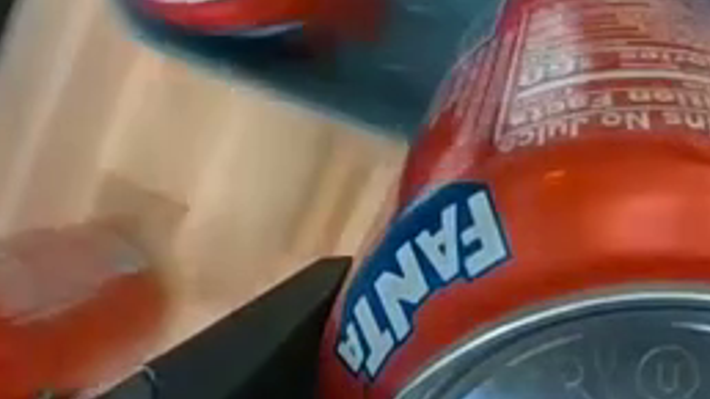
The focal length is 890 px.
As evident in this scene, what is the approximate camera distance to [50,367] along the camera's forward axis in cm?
30.6

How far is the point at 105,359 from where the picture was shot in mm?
347

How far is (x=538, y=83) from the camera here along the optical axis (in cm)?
8.3

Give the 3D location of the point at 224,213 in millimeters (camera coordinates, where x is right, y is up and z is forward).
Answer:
(-51, -5, 384)

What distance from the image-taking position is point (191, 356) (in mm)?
84

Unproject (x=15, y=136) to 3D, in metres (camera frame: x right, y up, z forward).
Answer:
(-0.135, 0.027, 0.400)

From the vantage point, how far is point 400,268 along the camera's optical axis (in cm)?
7.3

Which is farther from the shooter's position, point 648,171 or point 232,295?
point 232,295

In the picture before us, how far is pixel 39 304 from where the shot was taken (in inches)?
12.10

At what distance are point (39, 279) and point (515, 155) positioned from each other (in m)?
0.269

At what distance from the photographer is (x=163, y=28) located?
0.954 feet

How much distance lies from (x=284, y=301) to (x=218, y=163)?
291mm

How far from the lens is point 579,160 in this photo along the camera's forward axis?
0.067 meters

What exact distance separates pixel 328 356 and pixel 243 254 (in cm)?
30.3

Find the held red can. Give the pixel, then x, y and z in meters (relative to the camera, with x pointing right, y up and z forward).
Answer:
(664,326), at (0.023, -0.009, 0.064)

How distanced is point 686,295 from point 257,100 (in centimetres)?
32.5

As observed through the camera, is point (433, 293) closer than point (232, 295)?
Yes
